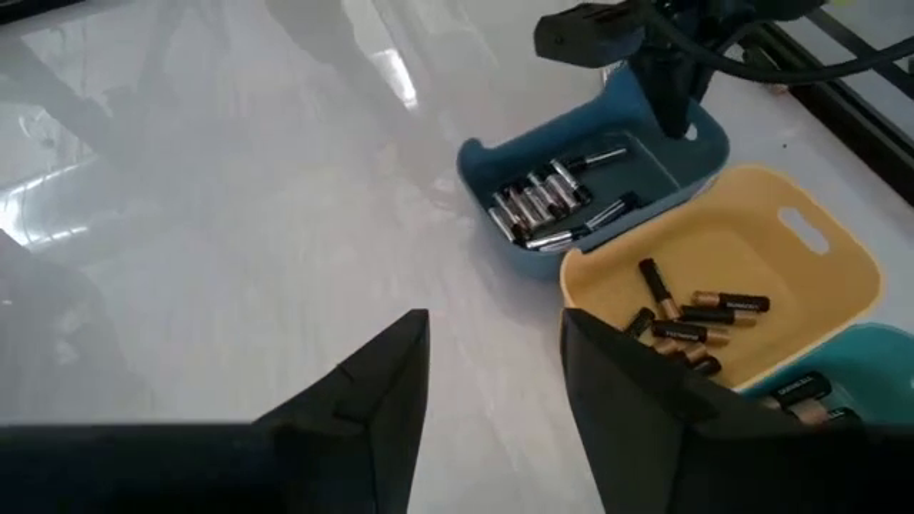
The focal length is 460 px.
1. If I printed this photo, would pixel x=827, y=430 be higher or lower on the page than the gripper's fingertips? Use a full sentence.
Pixel x=827, y=430 is lower in the photo.
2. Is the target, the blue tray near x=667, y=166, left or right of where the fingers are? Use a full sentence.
From the hand's current position, the blue tray near x=667, y=166 is to the right.
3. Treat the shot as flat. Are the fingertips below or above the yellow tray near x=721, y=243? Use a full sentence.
The fingertips appear below the yellow tray near x=721, y=243 in the shot.
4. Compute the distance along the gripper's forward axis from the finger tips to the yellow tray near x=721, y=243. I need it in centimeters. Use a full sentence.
Looking down the gripper's axis, the fingertips are behind the yellow tray near x=721, y=243 by 20.1 centimeters.
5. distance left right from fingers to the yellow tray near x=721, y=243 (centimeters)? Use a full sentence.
Laterally, the yellow tray near x=721, y=243 lies away from the gripper tips by 17.0 centimeters to the right.
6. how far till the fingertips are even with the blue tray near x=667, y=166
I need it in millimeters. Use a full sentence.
The remaining forward travel before the fingers are even with the blue tray near x=667, y=166 is 239 millimeters.
